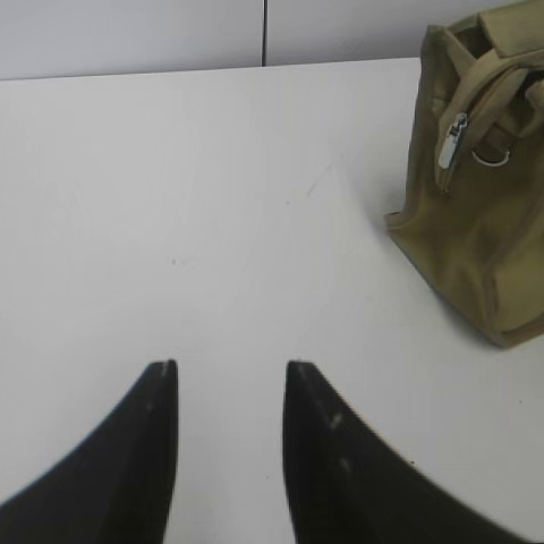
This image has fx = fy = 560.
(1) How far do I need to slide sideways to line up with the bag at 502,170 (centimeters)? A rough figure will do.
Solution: Looks like 18 cm right.
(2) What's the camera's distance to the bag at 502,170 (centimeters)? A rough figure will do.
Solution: It's about 37 cm away.
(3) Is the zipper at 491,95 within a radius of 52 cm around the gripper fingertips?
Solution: Yes.
